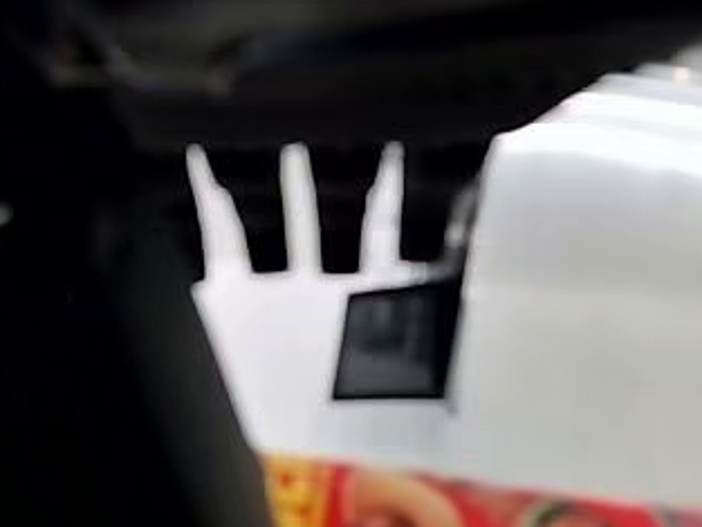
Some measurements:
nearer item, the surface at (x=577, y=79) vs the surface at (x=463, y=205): the surface at (x=577, y=79)
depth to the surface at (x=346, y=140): 75 millimetres
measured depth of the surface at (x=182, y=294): 68 millimetres
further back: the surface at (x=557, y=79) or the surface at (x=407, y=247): the surface at (x=407, y=247)
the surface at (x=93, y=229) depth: 57 millimetres
